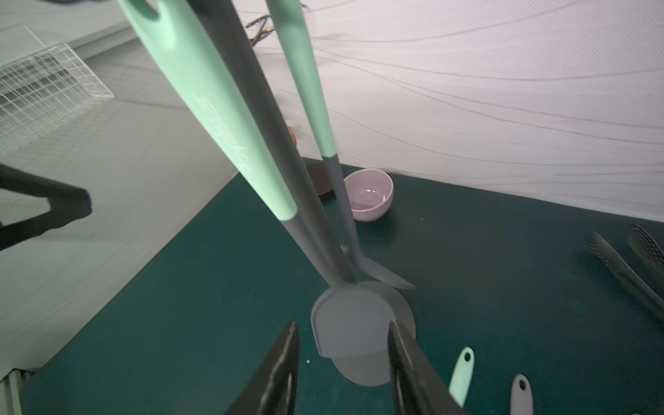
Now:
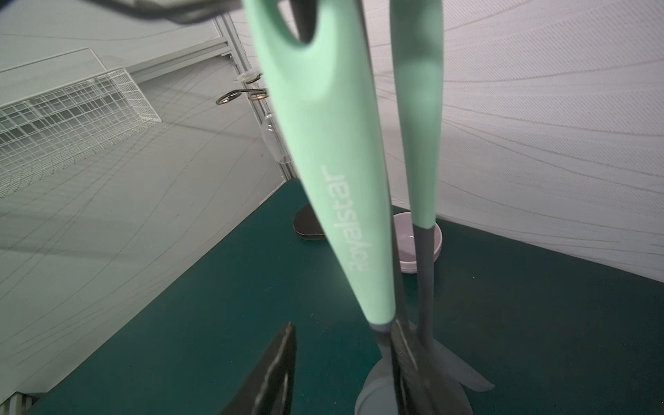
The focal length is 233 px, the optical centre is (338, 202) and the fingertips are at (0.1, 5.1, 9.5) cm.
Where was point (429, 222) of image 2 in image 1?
[328, 146]
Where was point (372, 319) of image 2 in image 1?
[279, 216]
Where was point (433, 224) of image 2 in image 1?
[335, 154]
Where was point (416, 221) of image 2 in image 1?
[321, 152]
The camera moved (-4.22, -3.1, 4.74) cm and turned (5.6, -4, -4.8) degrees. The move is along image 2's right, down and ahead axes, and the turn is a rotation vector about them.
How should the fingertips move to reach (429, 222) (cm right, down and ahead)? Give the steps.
In image 1: (328, 146)
Lens distortion: small
Without the rotation = (328, 146) rotated by (-5.6, 4, 4.8) degrees = (348, 170)
Disparity in x = 348 − 429 = -81 px
Pixels from centre = 348 − 338 = 10 px
Depth = (focal length × move right − pixels from centre × move ahead) / disparity = (233 × (-4.22) − 10 × 4.74) / (-81) = (-983.26 − 47.4) / (-81) = -1030.66 / (-81) = 12.7 cm
Right of the camera = (x − centre x) × depth / focal length = (429 − 338) × 12.7 / 233 = 5.0 cm
Down from the camera = (y − centre y) × depth / focal length = (222 − 202) × 12.7 / 233 = 1.1 cm
Offset = (right, down, depth) − fingertips = (5.0, 1.1, 12.7) − (0.1, 5.1, 9.5) = (4.9, -4.0, 3.2) cm
Between the fingers? no
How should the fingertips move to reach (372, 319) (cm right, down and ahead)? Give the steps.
In image 1: (279, 216)
Lens distortion: small, but non-square pixels can throw off triangulation
Depth ≈ 9.3 cm
Right of the camera ≈ 1.4 cm
Down from the camera ≈ 4.4 cm
Offset = (right, down, depth) − fingertips = (1.4, 4.4, 9.3) − (0.1, 5.1, 9.5) = (1.3, -0.7, -0.2) cm
Between the fingers? yes
